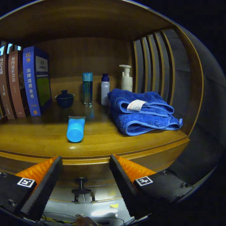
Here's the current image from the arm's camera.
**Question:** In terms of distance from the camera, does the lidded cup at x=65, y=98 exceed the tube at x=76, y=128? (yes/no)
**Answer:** yes

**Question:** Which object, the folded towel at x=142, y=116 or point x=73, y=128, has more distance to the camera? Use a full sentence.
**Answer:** Of the folded towel at x=142, y=116 and point x=73, y=128, the one sitting further away is the folded towel at x=142, y=116.

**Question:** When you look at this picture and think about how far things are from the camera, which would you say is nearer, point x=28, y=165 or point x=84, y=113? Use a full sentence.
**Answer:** From the camera's viewpoint, the closer of point x=28, y=165 and point x=84, y=113 is point x=28, y=165.

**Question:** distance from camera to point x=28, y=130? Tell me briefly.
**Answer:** The camera's distance to point x=28, y=130 comes out to 6.8 inches.

